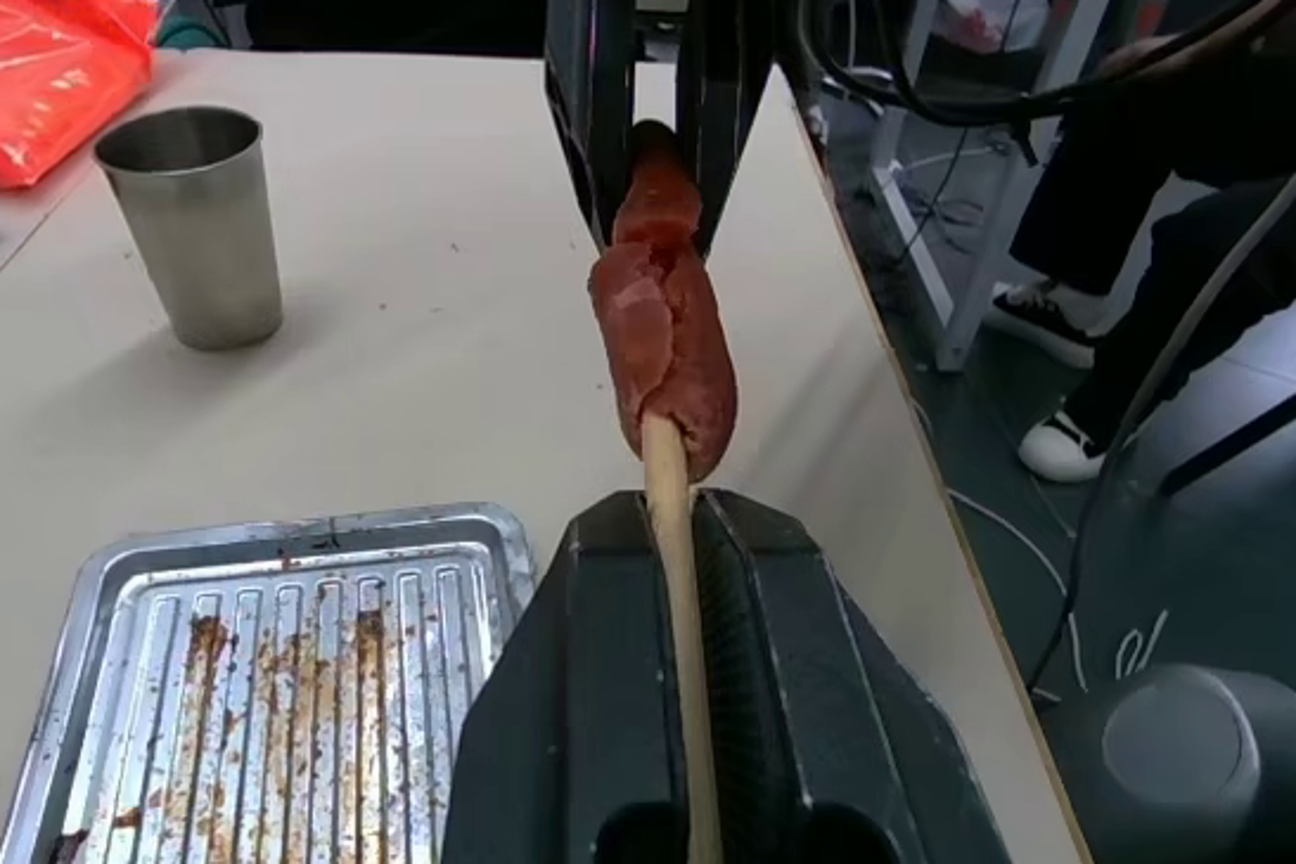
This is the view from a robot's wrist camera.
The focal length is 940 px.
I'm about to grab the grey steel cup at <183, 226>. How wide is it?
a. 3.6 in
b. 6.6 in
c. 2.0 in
c. 2.0 in

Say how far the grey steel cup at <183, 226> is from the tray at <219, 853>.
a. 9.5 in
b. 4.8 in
a. 9.5 in

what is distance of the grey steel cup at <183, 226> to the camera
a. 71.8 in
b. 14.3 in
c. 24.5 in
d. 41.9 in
b. 14.3 in

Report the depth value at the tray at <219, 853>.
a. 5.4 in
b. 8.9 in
b. 8.9 in

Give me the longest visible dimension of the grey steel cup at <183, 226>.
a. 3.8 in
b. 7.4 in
a. 3.8 in

